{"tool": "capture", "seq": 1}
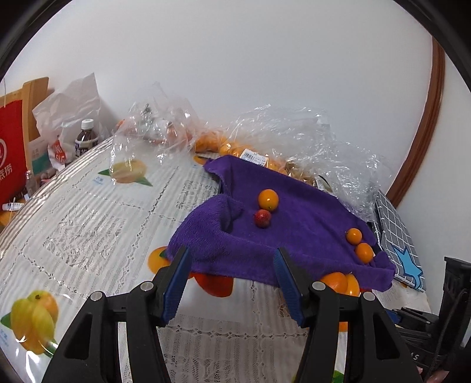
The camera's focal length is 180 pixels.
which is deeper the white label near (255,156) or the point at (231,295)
white label near (255,156)
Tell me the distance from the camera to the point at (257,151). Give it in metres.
0.405
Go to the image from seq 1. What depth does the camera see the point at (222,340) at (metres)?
0.114
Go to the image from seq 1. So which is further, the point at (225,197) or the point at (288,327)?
point at (225,197)
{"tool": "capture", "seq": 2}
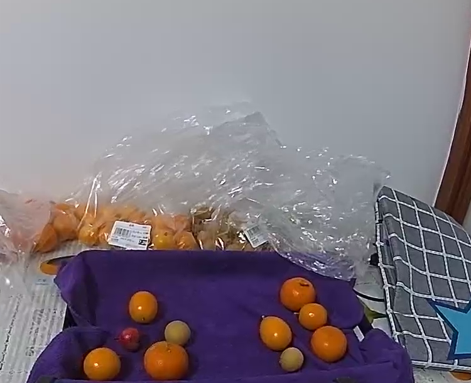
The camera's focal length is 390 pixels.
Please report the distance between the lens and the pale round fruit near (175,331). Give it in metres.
0.366
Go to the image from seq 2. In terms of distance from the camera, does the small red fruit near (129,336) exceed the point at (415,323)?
No
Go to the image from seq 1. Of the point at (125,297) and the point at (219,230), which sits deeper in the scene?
point at (219,230)
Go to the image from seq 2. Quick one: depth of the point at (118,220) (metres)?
0.536
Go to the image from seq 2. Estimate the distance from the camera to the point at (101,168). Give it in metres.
0.543
